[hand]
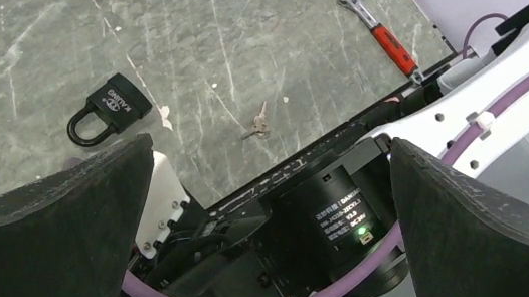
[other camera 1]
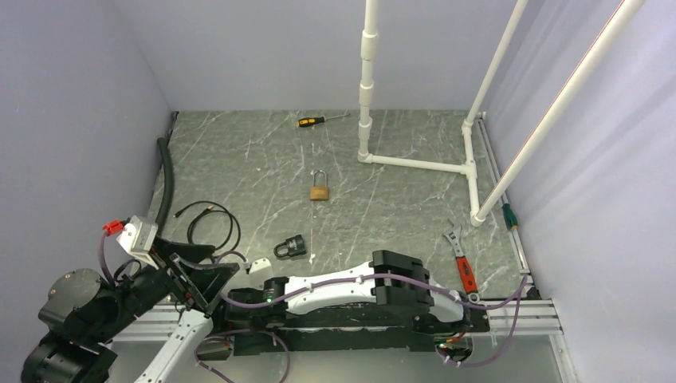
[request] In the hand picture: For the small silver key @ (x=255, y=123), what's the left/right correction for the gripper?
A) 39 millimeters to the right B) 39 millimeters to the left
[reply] B)
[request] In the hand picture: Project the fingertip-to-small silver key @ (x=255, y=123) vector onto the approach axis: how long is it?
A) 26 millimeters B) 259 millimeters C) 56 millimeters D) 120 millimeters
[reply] B)
